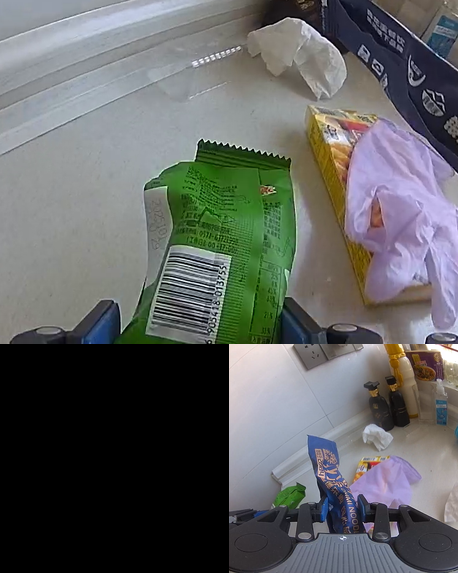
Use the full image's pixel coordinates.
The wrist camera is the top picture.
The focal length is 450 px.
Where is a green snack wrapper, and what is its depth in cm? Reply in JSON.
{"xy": [218, 266], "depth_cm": 13.6}
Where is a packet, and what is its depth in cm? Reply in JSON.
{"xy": [445, 106], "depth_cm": 19.4}
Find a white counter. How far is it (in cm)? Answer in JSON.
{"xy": [53, 247], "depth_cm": 23.6}
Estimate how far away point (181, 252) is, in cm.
13.8
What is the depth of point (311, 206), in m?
0.30
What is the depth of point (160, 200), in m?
0.15
